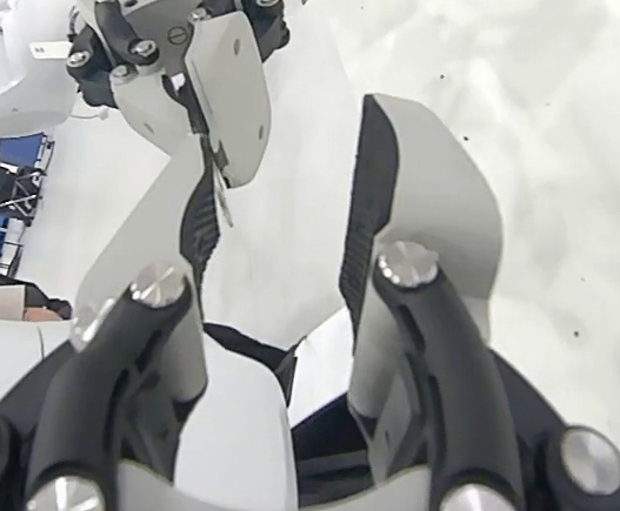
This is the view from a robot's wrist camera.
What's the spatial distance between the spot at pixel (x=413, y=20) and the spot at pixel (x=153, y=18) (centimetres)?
21.8 cm
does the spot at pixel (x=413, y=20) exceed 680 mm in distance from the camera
no
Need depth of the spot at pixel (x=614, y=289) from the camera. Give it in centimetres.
23.4 cm
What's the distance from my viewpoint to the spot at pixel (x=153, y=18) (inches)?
7.9 in
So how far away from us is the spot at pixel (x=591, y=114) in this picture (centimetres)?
24.7 cm
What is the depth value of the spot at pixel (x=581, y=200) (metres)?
0.248 m
